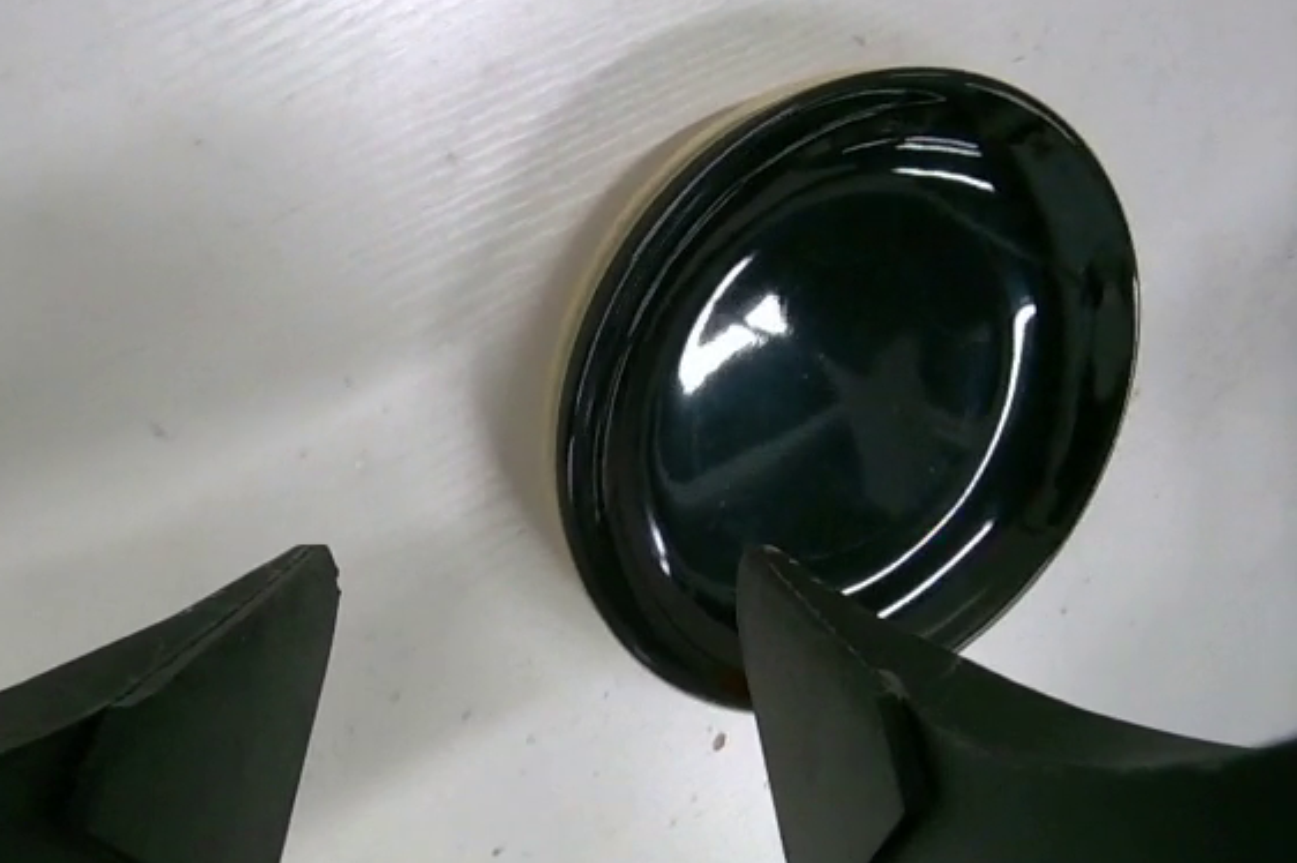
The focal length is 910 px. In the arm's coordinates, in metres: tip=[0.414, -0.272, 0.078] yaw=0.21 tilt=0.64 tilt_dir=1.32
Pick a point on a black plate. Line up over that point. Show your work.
Black plate: pixel (859, 361)
Spot straight below the gripper: (453, 456)
Error right in the picture ≈ 0.097 m
Error up in the picture ≈ 0.017 m
Picture right, in the arm's axes = (cos(yaw), sin(yaw)) = (cos(0.21), sin(0.21)) = (0.978, 0.208)
Picture up, in the arm's axes = (-sin(yaw), cos(yaw)) = (-0.208, 0.978)
Move = error right × picture right + error up × picture up = 0.097 × (0.978, 0.208) + 0.017 × (-0.208, 0.978) = (0.091, 0.037) m
New position = tip + move = (0.414, -0.272) + (0.091, 0.037) = (0.505, -0.235) m
Distance to move = √(0.091² + 0.037²) = 0.098 m
Already lined up (within 0.02 m)? 0.098 ≥ 0.02, so no
